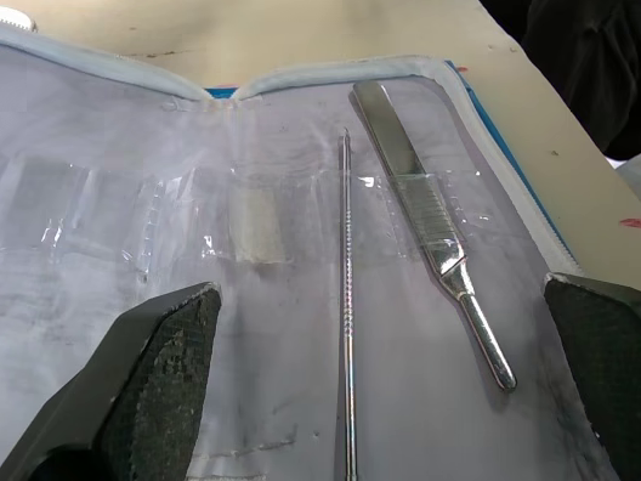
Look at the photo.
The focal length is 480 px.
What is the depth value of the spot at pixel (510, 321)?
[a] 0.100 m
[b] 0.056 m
a
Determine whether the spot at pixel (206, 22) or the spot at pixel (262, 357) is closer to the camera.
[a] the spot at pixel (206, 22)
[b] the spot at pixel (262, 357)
b
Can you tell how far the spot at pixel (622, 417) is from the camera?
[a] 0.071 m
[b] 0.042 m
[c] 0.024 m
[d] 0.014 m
a
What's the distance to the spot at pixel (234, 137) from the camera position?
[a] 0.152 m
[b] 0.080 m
a
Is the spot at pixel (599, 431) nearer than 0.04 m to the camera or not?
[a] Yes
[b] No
b
